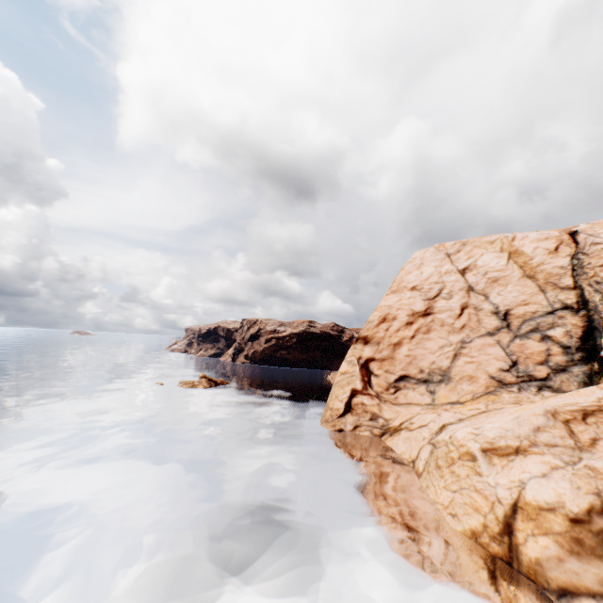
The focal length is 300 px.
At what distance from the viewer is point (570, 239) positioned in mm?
36031

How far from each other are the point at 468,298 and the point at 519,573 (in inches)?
1342

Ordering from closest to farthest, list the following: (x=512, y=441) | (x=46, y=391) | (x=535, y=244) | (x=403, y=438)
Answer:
1. (x=512, y=441)
2. (x=403, y=438)
3. (x=535, y=244)
4. (x=46, y=391)

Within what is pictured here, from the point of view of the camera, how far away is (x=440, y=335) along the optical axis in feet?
137

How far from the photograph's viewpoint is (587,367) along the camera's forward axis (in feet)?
101

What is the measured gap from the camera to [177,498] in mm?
18594

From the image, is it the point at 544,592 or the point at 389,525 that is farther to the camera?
the point at 389,525

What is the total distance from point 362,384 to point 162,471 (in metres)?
24.8

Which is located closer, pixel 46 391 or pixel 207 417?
pixel 207 417

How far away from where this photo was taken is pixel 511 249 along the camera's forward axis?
41.1m

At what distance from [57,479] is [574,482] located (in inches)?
1179

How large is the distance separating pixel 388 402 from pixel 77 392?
147 feet

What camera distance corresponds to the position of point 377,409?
35.5m

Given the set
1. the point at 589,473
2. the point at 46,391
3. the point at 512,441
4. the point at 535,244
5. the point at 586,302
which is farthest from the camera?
the point at 46,391

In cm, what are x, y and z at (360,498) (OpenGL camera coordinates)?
(389, -1303, -1991)

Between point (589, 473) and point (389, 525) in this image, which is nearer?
point (589, 473)

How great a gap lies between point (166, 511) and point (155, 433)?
1398 centimetres

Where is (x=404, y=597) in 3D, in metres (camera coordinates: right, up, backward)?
(4.23, -12.15, -12.36)

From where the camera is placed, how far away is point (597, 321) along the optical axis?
31.1m

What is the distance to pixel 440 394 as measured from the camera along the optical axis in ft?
124

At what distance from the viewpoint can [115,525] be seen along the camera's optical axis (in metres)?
15.8

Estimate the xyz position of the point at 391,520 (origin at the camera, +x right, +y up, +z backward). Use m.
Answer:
(5.27, -12.84, -17.67)

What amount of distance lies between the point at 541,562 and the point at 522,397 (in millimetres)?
21932
